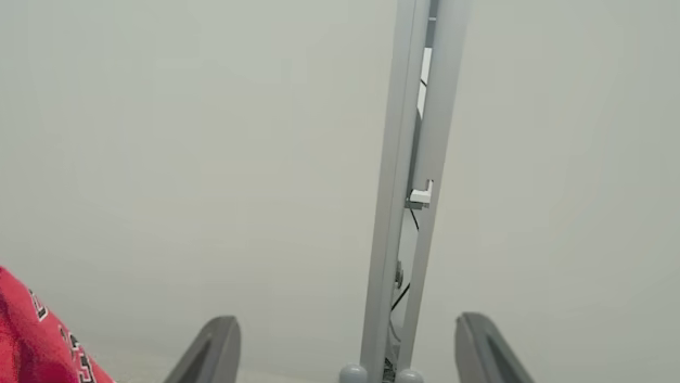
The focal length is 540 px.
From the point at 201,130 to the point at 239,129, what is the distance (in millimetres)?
48

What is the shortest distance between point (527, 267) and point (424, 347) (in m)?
0.169

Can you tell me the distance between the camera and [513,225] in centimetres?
64.4

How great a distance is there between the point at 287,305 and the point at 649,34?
1.680 feet

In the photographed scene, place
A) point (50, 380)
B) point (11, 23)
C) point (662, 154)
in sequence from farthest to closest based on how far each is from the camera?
point (11, 23) → point (662, 154) → point (50, 380)

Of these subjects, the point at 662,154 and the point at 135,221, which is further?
the point at 135,221

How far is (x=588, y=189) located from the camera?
62.2cm

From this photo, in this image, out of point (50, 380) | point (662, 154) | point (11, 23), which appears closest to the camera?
point (50, 380)

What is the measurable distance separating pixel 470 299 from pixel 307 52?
1.163ft

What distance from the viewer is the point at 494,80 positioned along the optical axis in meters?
0.626

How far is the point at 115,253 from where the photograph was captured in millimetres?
721

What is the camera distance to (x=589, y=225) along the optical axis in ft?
2.056

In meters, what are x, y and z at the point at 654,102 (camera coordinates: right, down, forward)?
(0.337, -0.094, 0.596)

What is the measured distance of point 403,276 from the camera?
685mm

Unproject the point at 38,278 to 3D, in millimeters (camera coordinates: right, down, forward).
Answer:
(-423, 121, 742)

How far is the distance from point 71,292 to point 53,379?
58.2cm

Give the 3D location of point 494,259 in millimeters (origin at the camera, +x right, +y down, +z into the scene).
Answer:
(188, 84, 655)

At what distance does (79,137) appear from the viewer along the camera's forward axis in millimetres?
701

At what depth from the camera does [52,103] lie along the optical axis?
27.49 inches

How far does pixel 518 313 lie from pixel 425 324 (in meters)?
0.118

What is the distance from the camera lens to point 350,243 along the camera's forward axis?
0.674m

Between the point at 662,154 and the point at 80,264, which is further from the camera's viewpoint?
the point at 80,264

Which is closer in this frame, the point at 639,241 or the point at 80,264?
the point at 639,241
